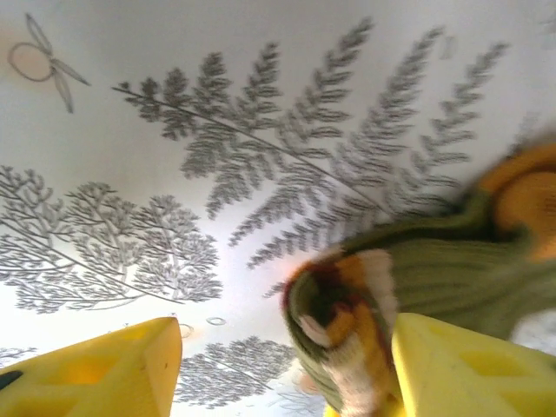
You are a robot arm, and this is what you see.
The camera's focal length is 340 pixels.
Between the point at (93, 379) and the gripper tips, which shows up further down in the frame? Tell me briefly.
In the frame, the point at (93, 379) appears further down.
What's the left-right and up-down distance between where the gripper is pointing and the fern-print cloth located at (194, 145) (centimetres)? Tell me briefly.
Needs 2.3 cm left and 5.0 cm up to point at the fern-print cloth located at (194, 145).
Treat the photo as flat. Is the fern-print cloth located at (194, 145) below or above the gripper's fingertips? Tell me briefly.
In the photo, the fern-print cloth located at (194, 145) is above the gripper's fingertips.
